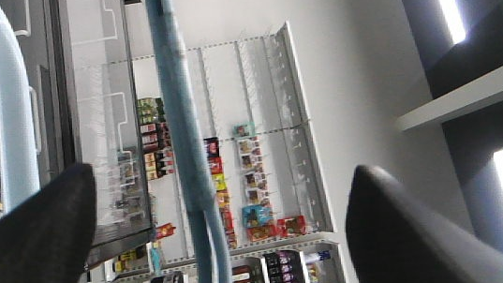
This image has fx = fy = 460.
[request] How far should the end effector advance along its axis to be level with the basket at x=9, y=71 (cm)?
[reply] Approximately 16.5cm
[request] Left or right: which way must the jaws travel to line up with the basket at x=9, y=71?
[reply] Left
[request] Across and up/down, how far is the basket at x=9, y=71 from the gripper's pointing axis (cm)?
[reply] Left by 12.9cm, down by 2.7cm
